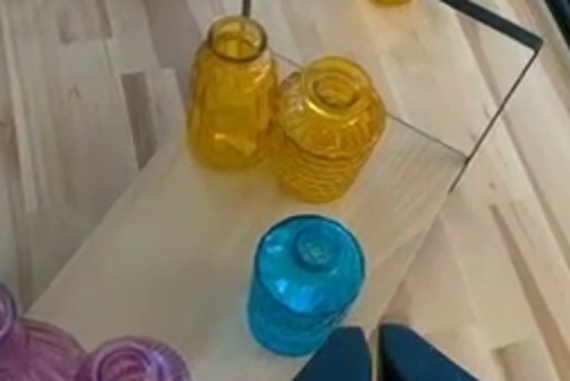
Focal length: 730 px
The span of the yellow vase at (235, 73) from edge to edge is 5 cm.
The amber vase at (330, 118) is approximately 7 cm in width.
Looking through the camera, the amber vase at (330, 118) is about 45 cm away.
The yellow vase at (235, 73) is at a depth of 45 cm.
